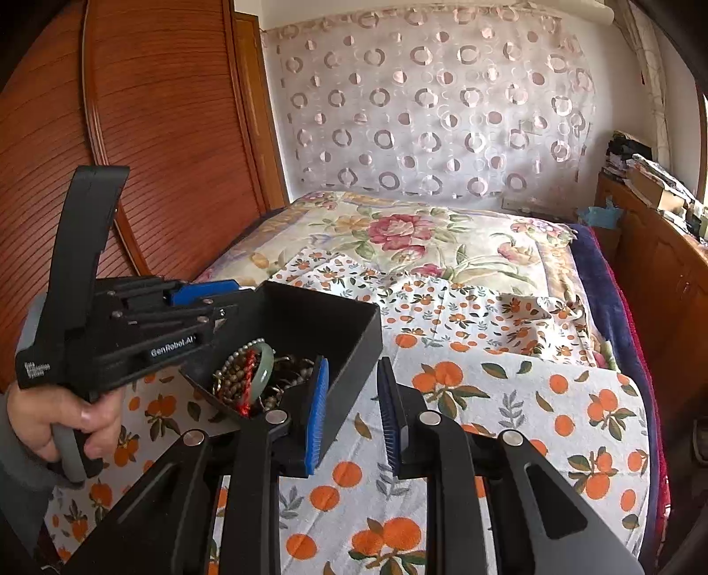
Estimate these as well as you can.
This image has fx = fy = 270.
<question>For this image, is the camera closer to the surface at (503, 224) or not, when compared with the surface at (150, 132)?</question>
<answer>no</answer>
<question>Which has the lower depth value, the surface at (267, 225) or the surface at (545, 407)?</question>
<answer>It's the surface at (545, 407).</answer>
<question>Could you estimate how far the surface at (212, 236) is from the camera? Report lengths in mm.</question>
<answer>Its depth is about 1010 mm.</answer>
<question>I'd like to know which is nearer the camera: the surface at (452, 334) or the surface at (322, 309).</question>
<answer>Should be the surface at (322, 309).</answer>
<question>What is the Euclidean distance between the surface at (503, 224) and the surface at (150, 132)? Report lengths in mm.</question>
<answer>Around 1401 mm.</answer>
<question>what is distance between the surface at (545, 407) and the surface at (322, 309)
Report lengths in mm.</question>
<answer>It's about 218 mm.</answer>
